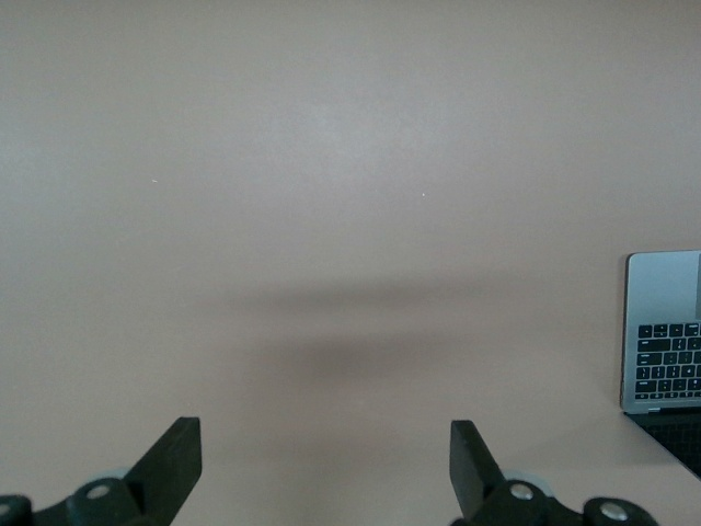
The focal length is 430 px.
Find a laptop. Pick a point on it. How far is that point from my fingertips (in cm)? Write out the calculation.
Where the fingertips would meet: pixel (327, 428), depth ~ 16.4 cm
Laptop: pixel (661, 384), depth ~ 54.1 cm
Ahead = object depth - fingertip depth = 54.1 - 16.4 = 37.7 cm
Right of the fingertips ~ 40.6 cm
Down from the fingertips ~ 8.7 cm
Straight-line distance = sqrt(ahead**2 + right**2 + down**2) = sqrt(37.7**2 + 40.6**2 + 8.7**2) = 56.1 cm
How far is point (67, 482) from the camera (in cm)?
58.2
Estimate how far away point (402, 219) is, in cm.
52.0
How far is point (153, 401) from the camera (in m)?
0.562
